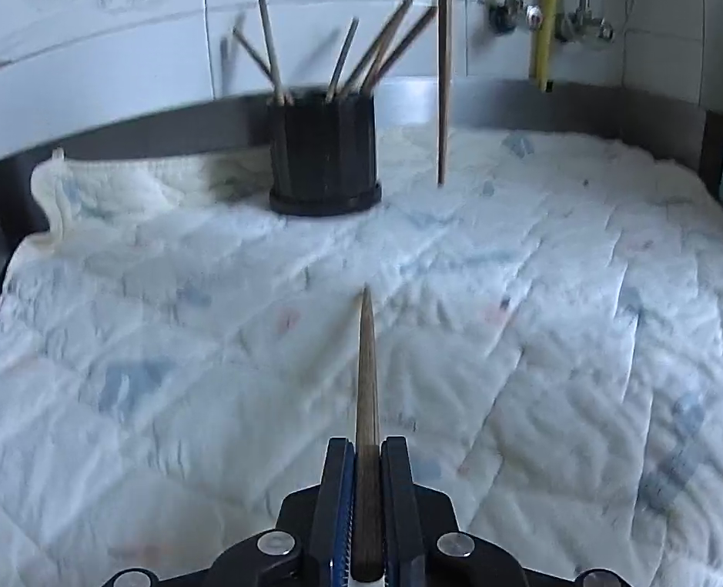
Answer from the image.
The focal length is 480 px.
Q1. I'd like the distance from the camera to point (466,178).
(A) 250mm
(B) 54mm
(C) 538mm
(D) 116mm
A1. C

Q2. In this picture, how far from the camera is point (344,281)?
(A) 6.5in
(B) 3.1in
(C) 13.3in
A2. C

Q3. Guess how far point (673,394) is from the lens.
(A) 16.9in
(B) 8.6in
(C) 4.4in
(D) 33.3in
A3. B

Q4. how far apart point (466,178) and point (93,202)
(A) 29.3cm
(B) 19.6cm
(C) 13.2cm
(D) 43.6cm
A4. D

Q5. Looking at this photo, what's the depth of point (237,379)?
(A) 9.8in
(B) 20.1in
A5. A

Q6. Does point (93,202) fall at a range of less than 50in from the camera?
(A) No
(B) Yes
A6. B

